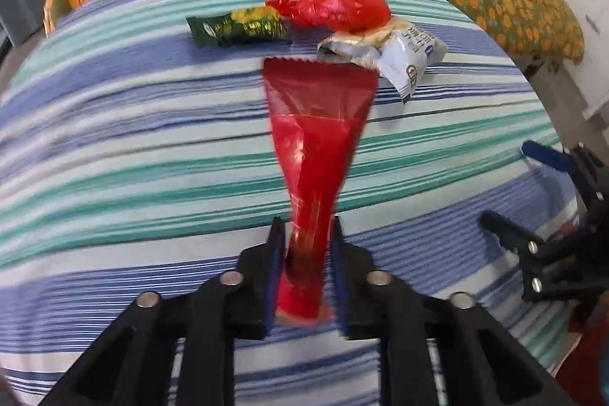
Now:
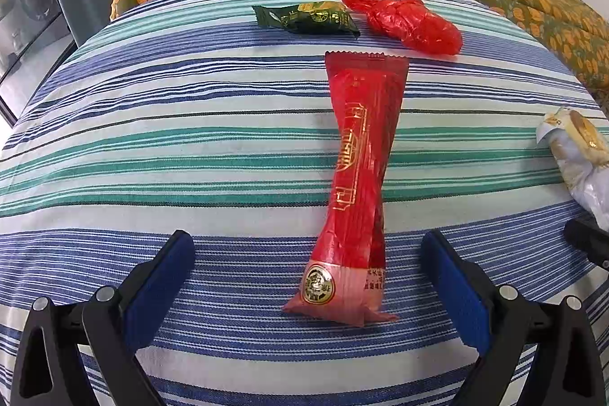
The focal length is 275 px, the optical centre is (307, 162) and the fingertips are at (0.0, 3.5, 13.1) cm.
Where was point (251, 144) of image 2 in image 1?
[206, 176]
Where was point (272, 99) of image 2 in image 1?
[216, 126]
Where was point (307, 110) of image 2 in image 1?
[249, 135]
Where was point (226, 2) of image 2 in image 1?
[159, 7]
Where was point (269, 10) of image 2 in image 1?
[203, 20]
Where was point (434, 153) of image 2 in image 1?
[361, 166]
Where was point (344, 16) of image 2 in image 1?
[276, 25]
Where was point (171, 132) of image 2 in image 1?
[133, 169]
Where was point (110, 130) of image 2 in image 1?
[75, 171]
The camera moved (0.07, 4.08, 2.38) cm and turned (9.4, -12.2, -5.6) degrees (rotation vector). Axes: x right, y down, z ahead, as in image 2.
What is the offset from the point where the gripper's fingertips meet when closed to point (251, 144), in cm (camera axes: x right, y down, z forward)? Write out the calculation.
In image 1: (206, 176)
Lens distortion: small
Without the rotation = (206, 176) rotated by (-9.4, 12.2, 5.6) degrees = (264, 213)
Disparity in y = 213 − 144 = 69 px
Pixels from centre = 213 − 162 = 51 px
Depth = (focal length × move down − pixels from centre × move ahead) / disparity = (275 × 4.08 − 51 × 2.38) / 69 = (1122 − 121.38) / 69 = 1000.62 / 69 = 14.5 cm
Right of the camera = (x − centre x) × depth / focal length = (251 − 307) × 14.5 / 275 = -3.0 cm
Down from the camera = (y − centre y) × depth / focal length = (144 − 162) × 14.5 / 275 = -0.9 cm
Offset = (right, down, depth) − fingertips = (-3.0, -0.9, 14.5) − (0.0, 3.5, 13.1) = (-3.0, -4.4, 1.4) cm
Between the fingers? no
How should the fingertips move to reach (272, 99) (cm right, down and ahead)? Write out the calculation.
In image 1: (216, 126)
Lens distortion: small
Without the rotation = (216, 126) rotated by (-9.4, 12.2, 5.6) degrees = (280, 167)
Disparity in y = 167 − 99 = 68 px
Pixels from centre = 167 − 162 = 5 px
Depth = (focal length × move down − pixels from centre × move ahead) / disparity = (275 × 4.08 − 5 × 2.38) / 68 = (1122 − 11.9) / 68 = 1110.1 / 68 = 16.3 cm
Right of the camera = (x − centre x) × depth / focal length = (272 − 307) × 16.3 / 275 = -2.1 cm
Down from the camera = (y − centre y) × depth / focal length = (99 − 162) × 16.3 / 275 = -3.7 cm
Offset = (right, down, depth) − fingertips = (-2.1, -3.7, 16.3) − (0.0, 3.5, 13.1) = (-2.1, -7.2, 3.2) cm
Between the fingers? no
